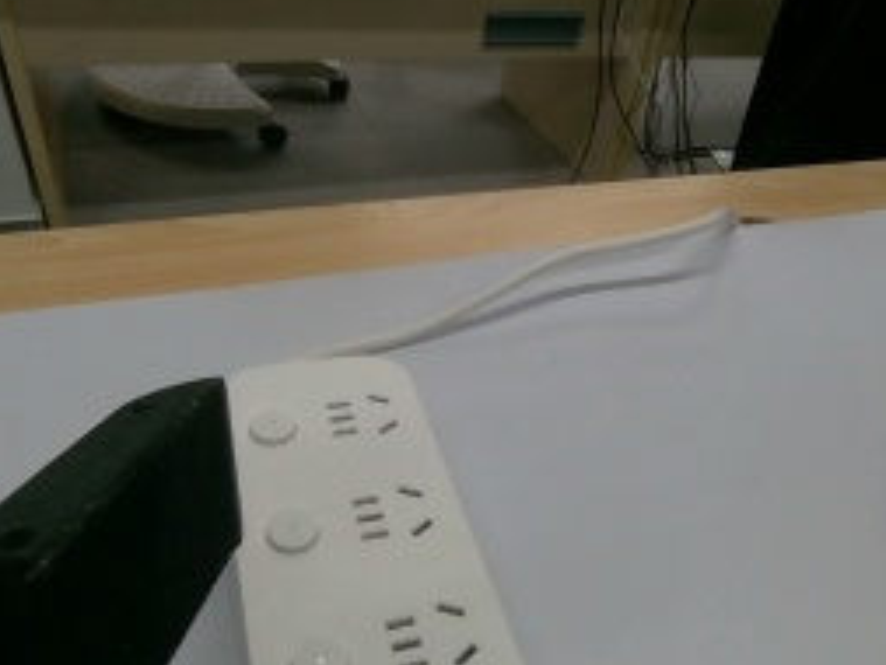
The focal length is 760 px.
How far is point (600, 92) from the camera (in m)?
1.70
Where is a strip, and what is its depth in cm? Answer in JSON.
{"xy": [376, 589], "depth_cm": 20.9}
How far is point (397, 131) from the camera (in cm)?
196.9
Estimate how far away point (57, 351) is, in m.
0.30
